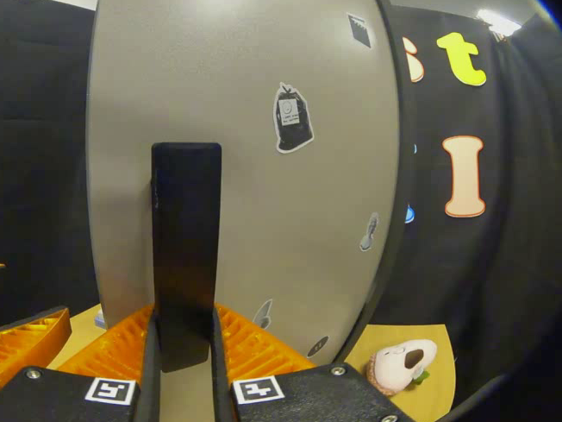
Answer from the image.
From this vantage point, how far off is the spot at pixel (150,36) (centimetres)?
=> 9.8 cm.
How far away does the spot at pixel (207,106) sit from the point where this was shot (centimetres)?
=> 12.9 cm.
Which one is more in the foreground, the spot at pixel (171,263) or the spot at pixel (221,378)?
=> The spot at pixel (221,378).
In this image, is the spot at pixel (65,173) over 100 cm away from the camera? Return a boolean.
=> False
